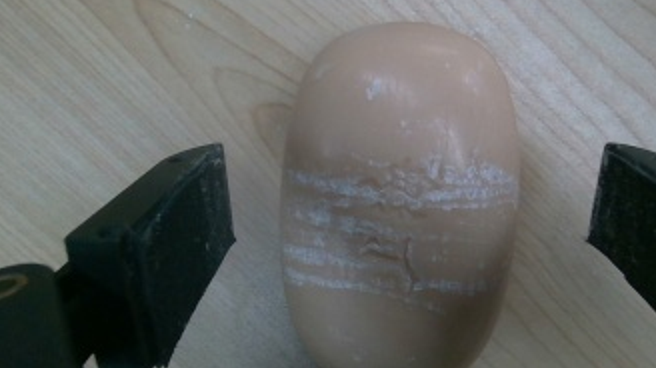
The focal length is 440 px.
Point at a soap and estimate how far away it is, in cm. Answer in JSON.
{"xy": [401, 167], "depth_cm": 9.5}
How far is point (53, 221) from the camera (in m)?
0.129
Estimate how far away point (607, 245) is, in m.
0.094
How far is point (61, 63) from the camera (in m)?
0.124
